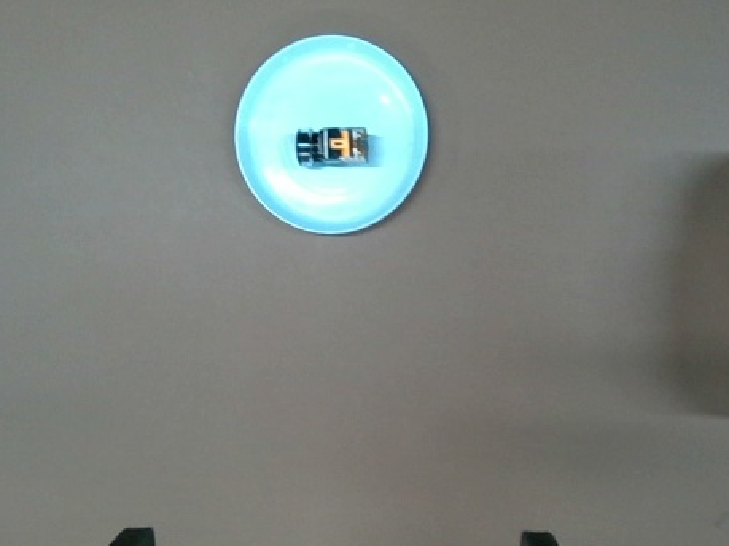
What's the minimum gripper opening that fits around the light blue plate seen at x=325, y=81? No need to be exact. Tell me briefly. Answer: That'd be about 18 centimeters.
